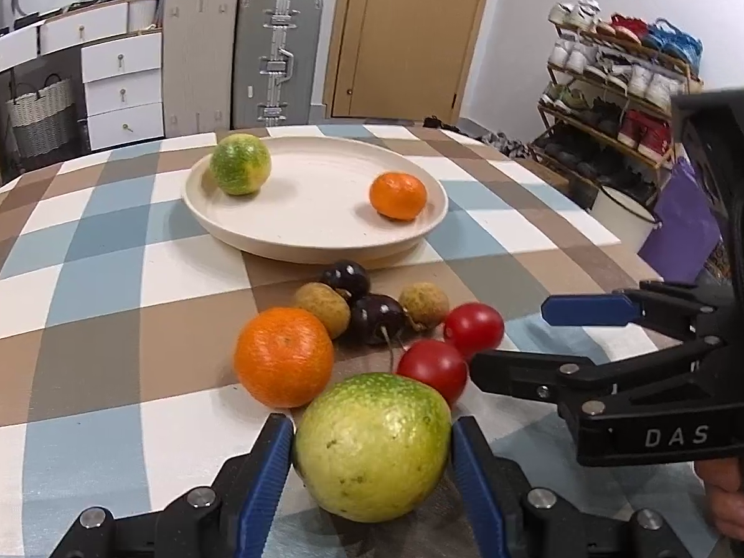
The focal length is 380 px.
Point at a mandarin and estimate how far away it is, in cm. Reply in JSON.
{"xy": [284, 356], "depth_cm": 13.7}
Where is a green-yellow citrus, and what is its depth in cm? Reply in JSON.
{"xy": [372, 446], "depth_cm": 10.0}
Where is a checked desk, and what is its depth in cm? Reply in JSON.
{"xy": [71, 307], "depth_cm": 17.0}
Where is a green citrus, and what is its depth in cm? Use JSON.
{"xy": [241, 164], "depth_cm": 24.3}
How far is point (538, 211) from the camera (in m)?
0.355
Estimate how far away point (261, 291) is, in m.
0.204
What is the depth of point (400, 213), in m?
0.262
